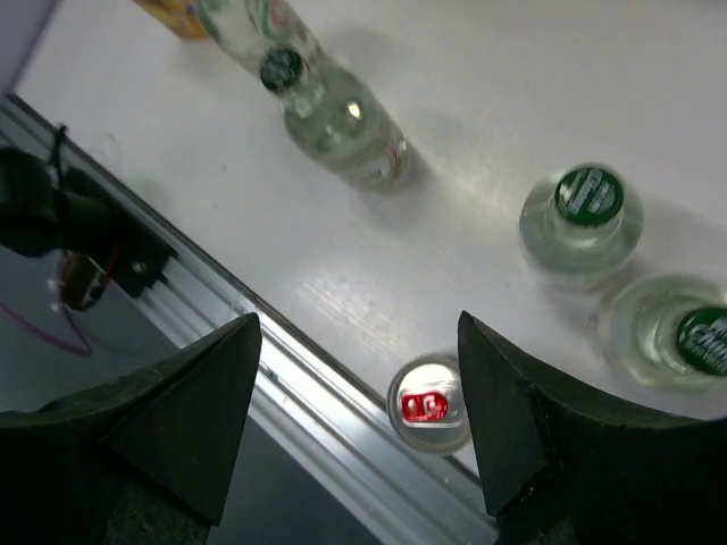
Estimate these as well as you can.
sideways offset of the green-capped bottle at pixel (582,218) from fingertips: 9.3 centimetres to the right
